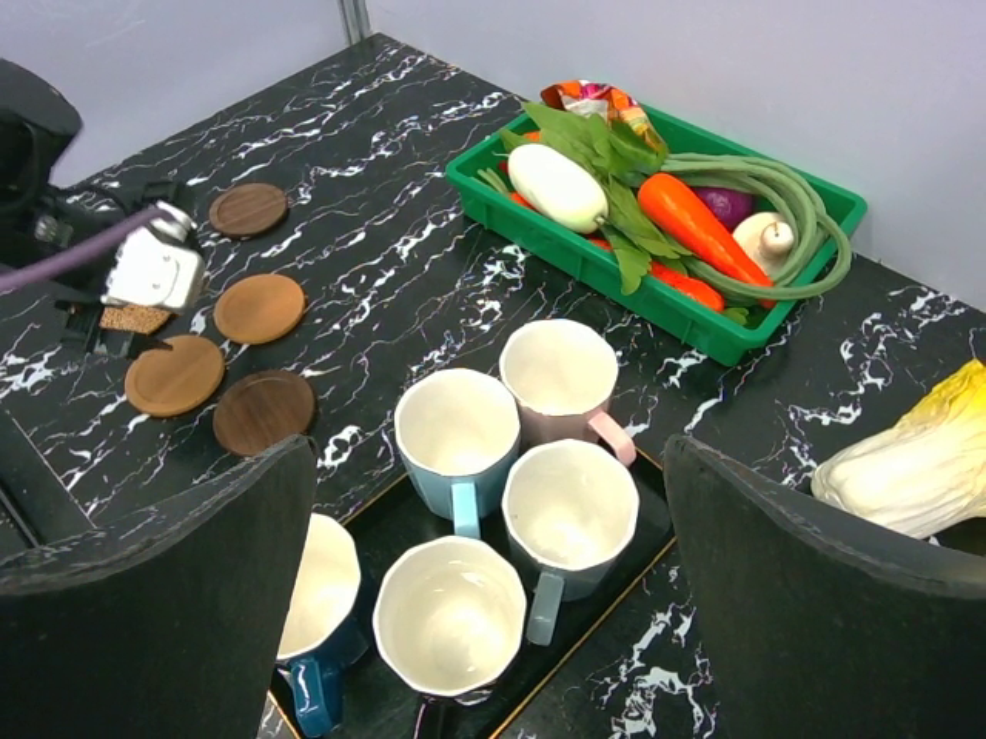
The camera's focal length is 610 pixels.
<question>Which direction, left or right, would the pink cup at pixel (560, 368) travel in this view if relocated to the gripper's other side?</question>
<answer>Left.</answer>
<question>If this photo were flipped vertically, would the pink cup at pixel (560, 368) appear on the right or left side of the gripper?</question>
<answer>Right.</answer>
